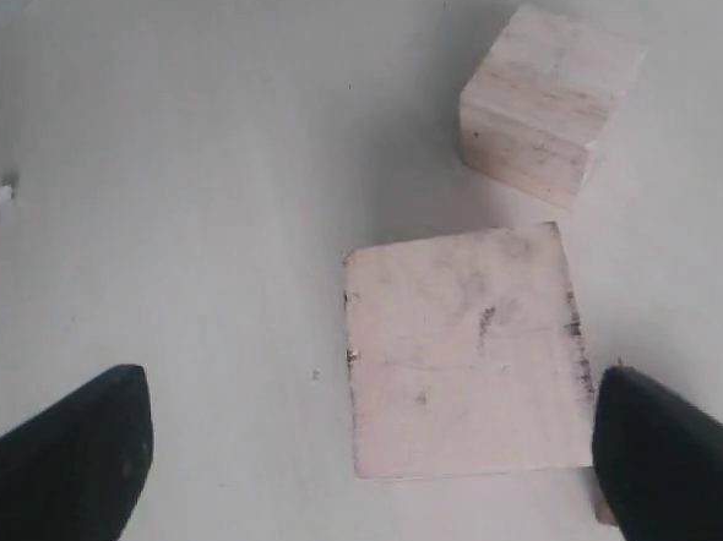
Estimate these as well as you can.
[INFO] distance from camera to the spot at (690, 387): 25.4 cm
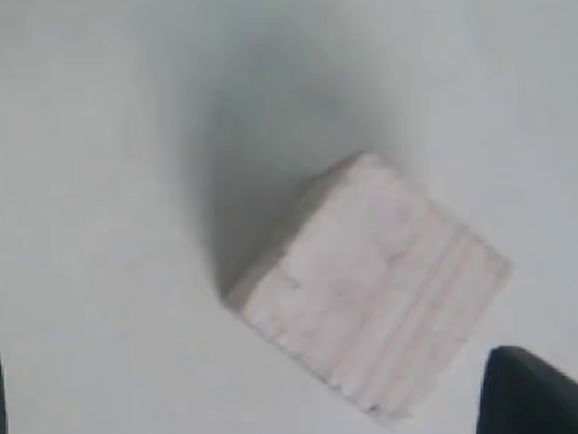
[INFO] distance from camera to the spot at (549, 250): 21.7 cm
